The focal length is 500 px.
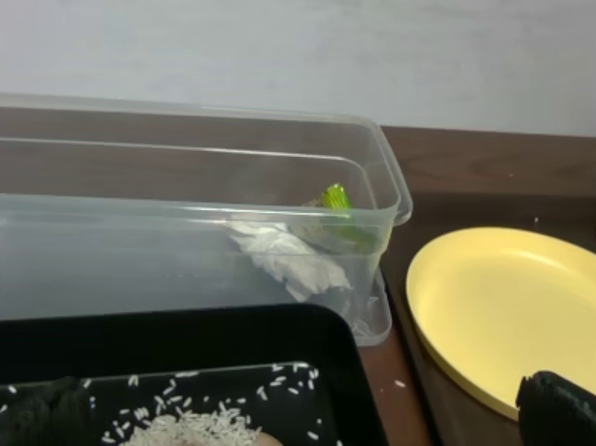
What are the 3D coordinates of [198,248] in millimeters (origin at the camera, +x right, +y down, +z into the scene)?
(-53, 14, 265)

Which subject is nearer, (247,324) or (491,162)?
(247,324)

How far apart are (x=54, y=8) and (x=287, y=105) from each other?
0.26 m

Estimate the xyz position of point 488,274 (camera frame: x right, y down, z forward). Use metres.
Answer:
(0.145, 0.039, 0.374)

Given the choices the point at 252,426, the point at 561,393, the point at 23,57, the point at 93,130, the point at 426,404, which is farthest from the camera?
the point at 23,57

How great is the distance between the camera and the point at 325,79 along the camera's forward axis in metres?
0.57

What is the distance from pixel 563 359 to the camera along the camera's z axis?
311mm

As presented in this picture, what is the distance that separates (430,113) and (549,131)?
0.534 feet

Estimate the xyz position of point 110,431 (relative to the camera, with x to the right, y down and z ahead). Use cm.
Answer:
(-9.4, 10.5, 24.7)

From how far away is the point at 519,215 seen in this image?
0.45 metres

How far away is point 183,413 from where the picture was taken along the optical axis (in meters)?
0.26

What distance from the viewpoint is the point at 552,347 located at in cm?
31.9

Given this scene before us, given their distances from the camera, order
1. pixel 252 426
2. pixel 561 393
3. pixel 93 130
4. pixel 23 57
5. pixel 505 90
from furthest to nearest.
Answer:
pixel 505 90
pixel 23 57
pixel 93 130
pixel 252 426
pixel 561 393

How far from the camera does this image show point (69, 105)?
0.35 m

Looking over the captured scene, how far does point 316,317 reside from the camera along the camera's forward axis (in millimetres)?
277

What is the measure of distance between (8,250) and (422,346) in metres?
0.24

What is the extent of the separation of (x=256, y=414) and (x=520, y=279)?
22.9 centimetres

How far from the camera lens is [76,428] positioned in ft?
0.29

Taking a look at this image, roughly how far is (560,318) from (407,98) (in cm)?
33.2

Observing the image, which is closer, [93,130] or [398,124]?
[93,130]

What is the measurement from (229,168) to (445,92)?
13.07 inches

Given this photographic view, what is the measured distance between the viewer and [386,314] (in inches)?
12.64
